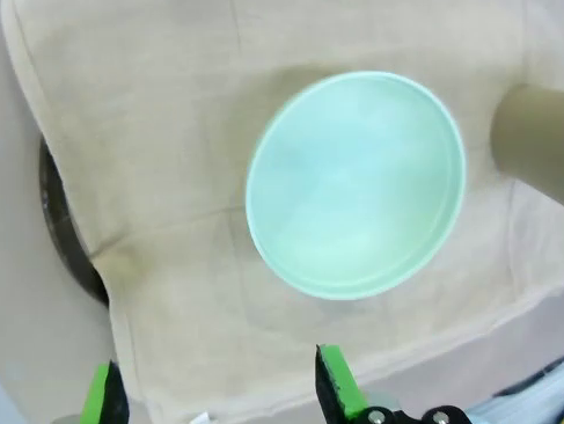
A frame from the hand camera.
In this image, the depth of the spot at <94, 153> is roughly 8.1 in.
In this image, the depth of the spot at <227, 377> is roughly 10.5 in.
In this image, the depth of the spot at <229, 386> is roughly 10.6 in.
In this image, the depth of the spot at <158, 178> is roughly 8.7 in.
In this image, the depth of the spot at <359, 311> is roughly 11.0 in.
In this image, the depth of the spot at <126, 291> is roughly 9.0 in.
